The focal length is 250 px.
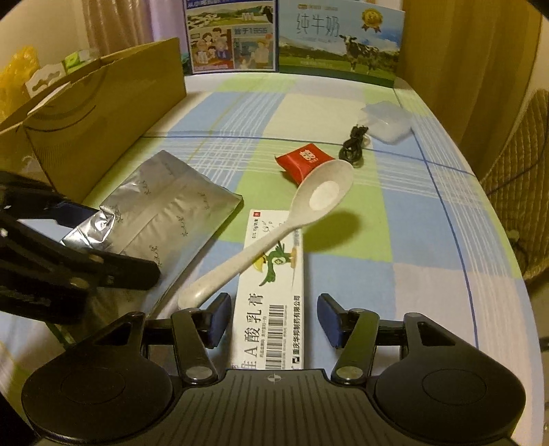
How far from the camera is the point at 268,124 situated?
34.2 cm

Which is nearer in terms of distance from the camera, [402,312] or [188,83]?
[402,312]

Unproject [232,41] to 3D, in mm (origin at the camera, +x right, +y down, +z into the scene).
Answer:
(-96, -451, 466)

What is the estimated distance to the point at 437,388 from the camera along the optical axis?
44mm

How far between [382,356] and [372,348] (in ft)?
0.258

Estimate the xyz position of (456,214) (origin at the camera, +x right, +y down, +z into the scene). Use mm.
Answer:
(200, -22, 226)

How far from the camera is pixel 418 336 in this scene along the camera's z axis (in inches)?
2.66

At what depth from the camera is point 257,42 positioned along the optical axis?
1.519 ft

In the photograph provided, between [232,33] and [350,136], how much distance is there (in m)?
0.411

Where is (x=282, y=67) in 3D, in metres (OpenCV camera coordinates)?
(0.022, -0.390, 0.505)

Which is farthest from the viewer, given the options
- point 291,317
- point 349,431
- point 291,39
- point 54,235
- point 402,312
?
point 291,39

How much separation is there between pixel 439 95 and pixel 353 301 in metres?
0.744

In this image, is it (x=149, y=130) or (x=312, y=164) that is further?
(x=149, y=130)

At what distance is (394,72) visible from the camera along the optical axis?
0.450 m

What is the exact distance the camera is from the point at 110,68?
220mm

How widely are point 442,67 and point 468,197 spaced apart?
1.788 feet

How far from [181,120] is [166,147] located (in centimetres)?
8.4

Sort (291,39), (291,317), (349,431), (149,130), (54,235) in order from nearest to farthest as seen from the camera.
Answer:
(349,431) < (291,317) < (54,235) < (149,130) < (291,39)

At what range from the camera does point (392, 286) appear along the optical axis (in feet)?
0.577

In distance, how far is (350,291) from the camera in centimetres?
17.6

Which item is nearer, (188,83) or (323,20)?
(323,20)

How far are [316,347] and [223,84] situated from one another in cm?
52.6

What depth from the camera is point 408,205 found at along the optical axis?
23.4 cm
